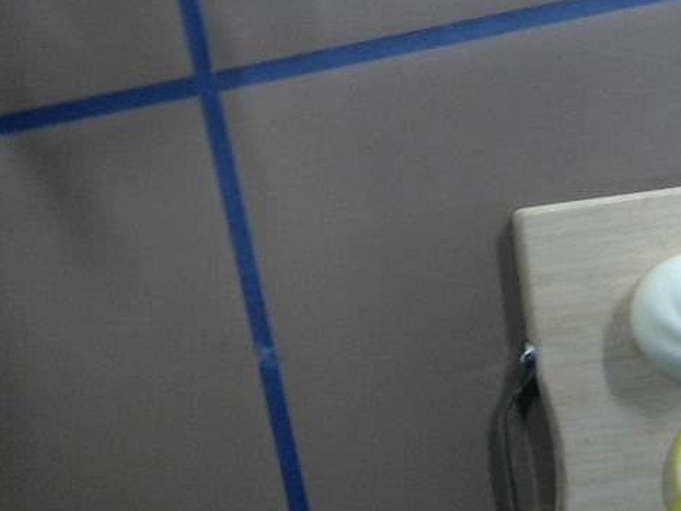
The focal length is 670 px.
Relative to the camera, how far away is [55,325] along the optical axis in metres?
0.33

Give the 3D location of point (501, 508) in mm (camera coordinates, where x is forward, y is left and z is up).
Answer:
(330, -79, -124)

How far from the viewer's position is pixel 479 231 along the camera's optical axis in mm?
317

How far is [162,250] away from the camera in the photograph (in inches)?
12.77

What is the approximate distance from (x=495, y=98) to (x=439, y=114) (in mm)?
27

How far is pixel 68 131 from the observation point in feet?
1.05

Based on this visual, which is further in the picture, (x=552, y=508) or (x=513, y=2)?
(x=552, y=508)

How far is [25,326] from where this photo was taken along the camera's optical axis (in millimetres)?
331

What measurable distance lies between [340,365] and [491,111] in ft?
0.46

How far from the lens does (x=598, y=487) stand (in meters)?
0.31

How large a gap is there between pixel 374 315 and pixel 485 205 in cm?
7.4

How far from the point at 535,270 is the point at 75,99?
0.758 ft

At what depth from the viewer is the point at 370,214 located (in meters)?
0.32

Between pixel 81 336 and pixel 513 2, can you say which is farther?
pixel 81 336

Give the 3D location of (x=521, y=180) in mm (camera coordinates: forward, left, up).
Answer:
(314, -86, 36)

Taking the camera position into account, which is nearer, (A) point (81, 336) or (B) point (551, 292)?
(B) point (551, 292)

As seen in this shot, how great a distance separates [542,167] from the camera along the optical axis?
0.31 meters

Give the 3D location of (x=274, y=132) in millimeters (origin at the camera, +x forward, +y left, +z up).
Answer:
(317, 31, 58)

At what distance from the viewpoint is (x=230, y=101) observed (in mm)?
316

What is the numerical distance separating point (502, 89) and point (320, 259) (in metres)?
0.12

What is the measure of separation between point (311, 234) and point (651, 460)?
7.46 inches
